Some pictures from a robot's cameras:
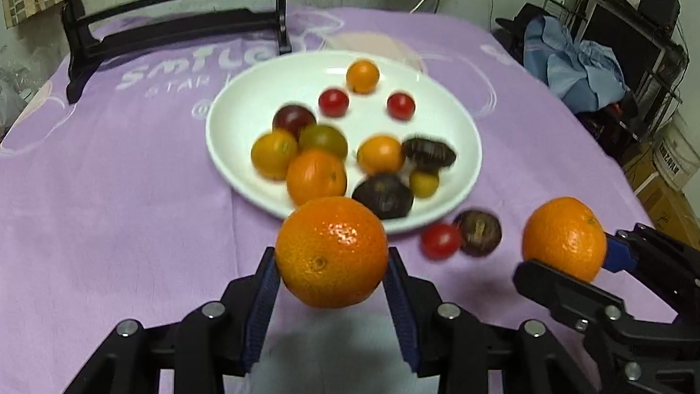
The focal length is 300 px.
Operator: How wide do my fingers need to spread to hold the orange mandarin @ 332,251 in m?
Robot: Best guess: 0.042 metres.
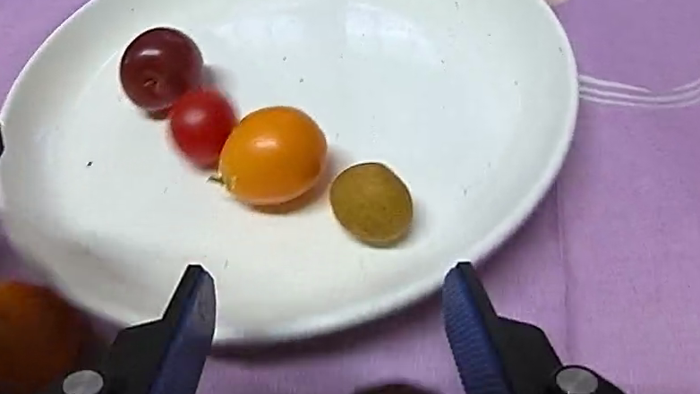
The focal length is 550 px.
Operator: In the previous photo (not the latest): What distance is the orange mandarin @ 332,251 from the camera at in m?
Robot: About 0.099 metres from the camera.
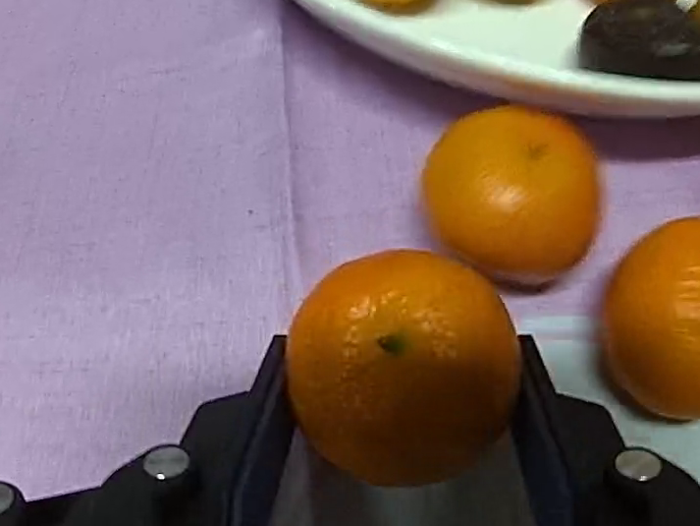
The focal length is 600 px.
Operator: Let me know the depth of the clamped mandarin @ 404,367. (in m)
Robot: It's 0.094 metres away.
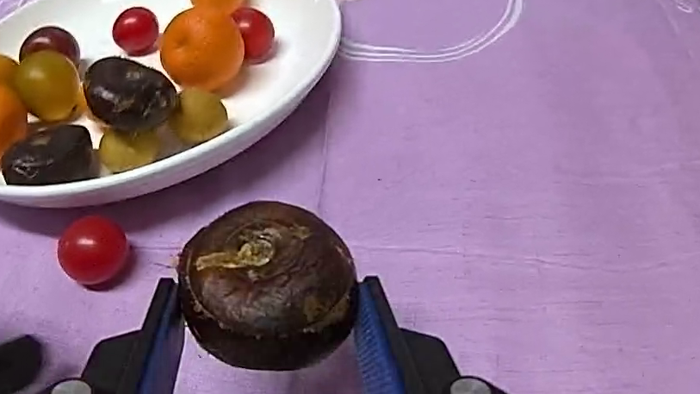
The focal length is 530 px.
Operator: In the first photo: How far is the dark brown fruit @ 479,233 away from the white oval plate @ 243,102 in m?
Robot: That's roughly 0.248 metres.
